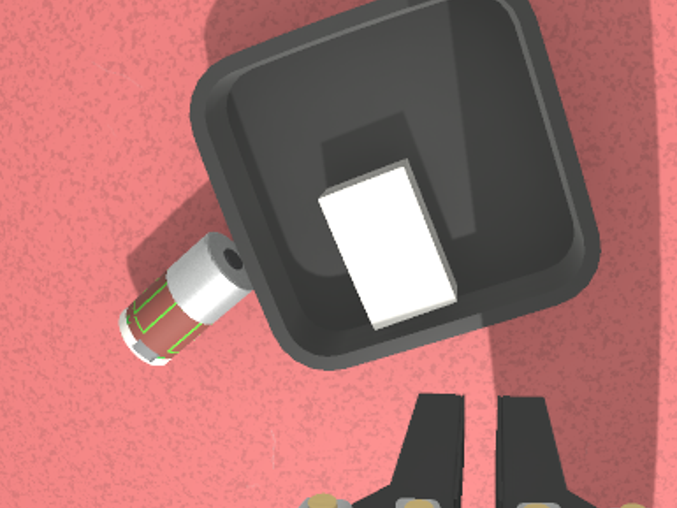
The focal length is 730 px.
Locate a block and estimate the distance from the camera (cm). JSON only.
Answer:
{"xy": [389, 245], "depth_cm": 24.2}

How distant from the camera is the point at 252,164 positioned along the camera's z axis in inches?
10.21

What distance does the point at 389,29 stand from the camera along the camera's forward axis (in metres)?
0.238

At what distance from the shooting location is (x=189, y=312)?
0.836 ft

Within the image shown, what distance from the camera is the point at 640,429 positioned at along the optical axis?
0.881 feet

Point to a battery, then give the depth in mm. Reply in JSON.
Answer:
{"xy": [185, 299], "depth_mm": 253}

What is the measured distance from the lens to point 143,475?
312 millimetres

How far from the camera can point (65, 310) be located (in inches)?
11.55

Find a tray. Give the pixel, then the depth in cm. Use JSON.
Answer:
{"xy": [382, 115], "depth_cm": 24.7}

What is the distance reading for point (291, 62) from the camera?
0.809 feet

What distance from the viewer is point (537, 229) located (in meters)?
0.249
